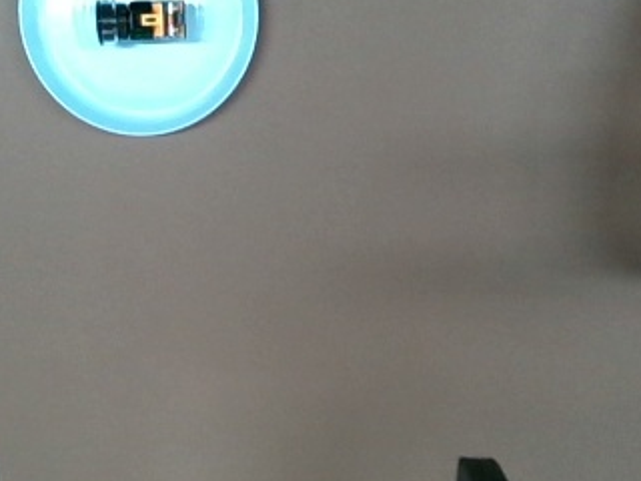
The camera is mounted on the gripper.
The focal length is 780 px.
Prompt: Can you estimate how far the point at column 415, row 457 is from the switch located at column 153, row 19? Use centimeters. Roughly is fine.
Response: 43 centimeters

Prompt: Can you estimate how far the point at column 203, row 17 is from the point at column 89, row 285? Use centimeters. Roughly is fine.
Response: 24 centimeters

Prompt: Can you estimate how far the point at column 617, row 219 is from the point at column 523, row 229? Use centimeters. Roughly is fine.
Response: 8 centimeters

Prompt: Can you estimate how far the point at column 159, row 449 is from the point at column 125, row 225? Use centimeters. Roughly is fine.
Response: 21 centimeters

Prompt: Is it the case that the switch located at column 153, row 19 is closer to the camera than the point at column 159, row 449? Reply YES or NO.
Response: YES

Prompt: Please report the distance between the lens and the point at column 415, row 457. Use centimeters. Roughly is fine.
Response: 70 centimeters

